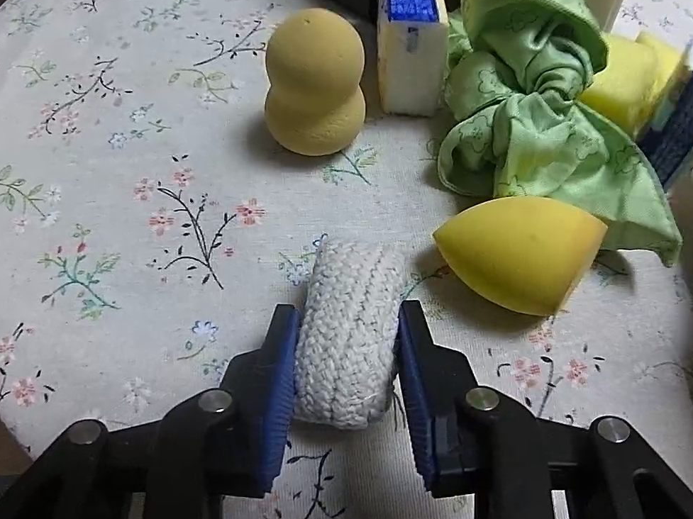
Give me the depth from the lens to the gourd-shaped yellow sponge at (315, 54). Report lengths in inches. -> It's roughly 5.3 in from the lens.
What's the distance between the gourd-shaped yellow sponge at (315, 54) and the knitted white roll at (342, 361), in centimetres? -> About 9.3 cm, straight-line.
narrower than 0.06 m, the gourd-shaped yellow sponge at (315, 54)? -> Yes.
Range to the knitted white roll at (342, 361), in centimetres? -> The camera is 10.3 cm from the knitted white roll at (342, 361).
